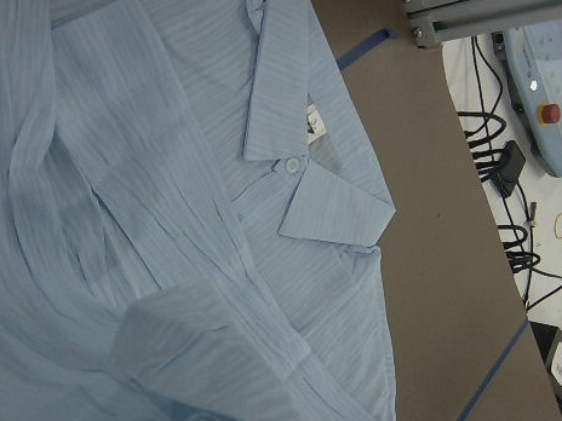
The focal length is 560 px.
The real-world distance between pixel x=239, y=4 and pixel x=476, y=84 is approximately 18.2 inches.
From where the picture was taken, pixel x=370, y=382 is about 19.7 inches away.
The camera is separated from pixel x=239, y=4 by 15.5 inches.
Measured from the camera, the farther of pixel x=476, y=84 and pixel x=290, y=120 is pixel x=476, y=84.
Judging by eye, pixel x=367, y=13 is 18.8 inches from the camera.
